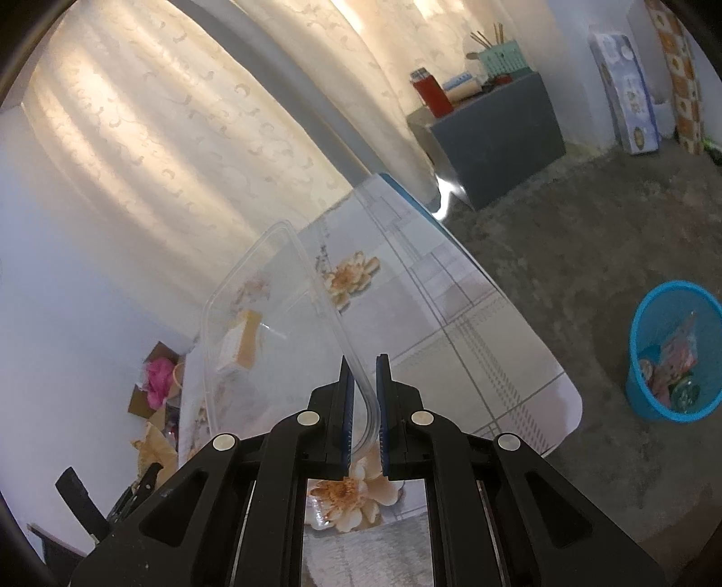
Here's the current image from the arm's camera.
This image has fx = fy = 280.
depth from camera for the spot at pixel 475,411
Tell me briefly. Looks like 0.177 m.
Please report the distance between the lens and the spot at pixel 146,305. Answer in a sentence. Its depth is about 1.053 m.
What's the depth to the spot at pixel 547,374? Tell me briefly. About 0.159 m.
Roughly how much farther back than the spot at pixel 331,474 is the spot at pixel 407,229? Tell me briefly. About 0.291 m.
